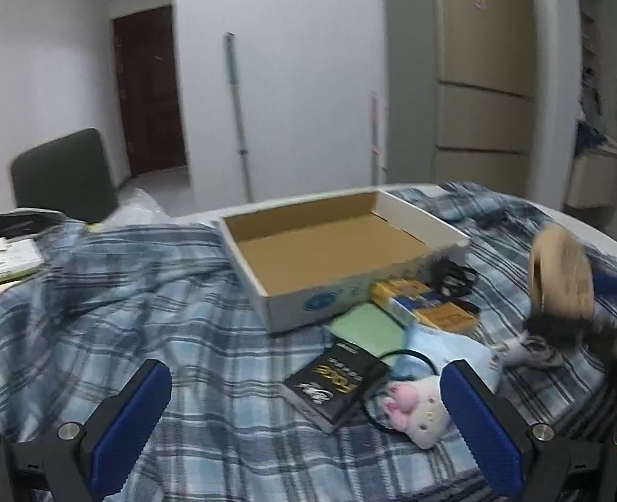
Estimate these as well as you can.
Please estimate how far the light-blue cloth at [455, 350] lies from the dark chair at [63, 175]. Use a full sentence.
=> From the light-blue cloth at [455, 350] to the dark chair at [63, 175] it is 109.4 centimetres.
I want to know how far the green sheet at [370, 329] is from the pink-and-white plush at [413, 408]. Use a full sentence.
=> The 3D distance between the green sheet at [370, 329] and the pink-and-white plush at [413, 408] comes to 9.3 centimetres.
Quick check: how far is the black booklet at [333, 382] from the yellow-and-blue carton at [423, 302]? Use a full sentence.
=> distance from the black booklet at [333, 382] to the yellow-and-blue carton at [423, 302] is roughly 11.2 centimetres
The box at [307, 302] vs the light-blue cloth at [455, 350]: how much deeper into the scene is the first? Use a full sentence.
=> Relative to the light-blue cloth at [455, 350], the box at [307, 302] is further back by 6.8 centimetres.
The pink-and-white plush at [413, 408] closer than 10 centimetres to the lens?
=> No.
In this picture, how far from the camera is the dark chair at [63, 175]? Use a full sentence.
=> The distance between the camera and the dark chair at [63, 175] comes out to 78.9 centimetres.
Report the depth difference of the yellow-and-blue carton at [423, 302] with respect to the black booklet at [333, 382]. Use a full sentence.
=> Compared with the black booklet at [333, 382], the yellow-and-blue carton at [423, 302] is farther from the lens by 6.2 centimetres.
